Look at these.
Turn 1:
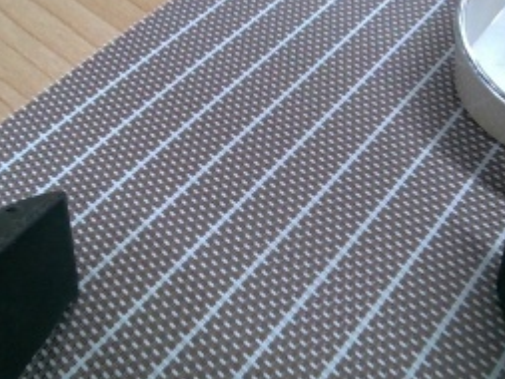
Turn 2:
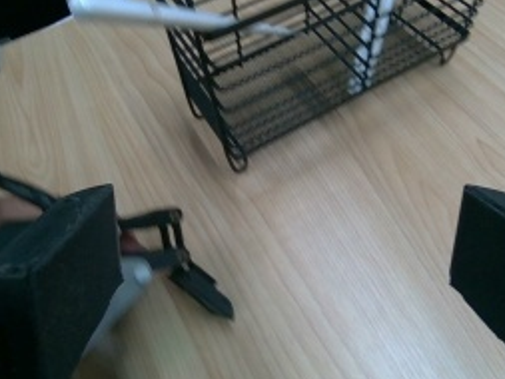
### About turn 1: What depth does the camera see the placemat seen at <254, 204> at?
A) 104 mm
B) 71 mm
A) 104 mm

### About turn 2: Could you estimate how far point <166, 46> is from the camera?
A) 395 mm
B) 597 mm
A) 395 mm

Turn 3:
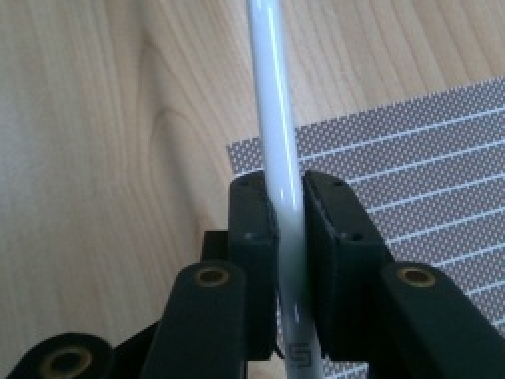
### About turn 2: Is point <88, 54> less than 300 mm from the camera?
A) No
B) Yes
A) No

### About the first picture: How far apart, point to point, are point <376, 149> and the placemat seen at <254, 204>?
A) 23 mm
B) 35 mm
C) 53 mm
B) 35 mm

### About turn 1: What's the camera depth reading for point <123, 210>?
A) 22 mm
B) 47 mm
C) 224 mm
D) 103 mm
D) 103 mm

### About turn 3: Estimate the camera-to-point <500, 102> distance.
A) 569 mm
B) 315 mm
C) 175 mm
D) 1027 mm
C) 175 mm

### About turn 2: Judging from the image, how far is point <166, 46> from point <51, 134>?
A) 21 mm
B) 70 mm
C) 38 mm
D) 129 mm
D) 129 mm

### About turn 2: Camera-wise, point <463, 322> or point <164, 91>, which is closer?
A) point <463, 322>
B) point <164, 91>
A) point <463, 322>

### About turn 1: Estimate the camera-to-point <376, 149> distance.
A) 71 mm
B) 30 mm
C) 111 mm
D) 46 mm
C) 111 mm

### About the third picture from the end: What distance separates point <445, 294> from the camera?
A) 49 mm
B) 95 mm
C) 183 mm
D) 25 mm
B) 95 mm

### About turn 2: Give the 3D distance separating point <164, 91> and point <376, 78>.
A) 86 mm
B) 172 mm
B) 172 mm

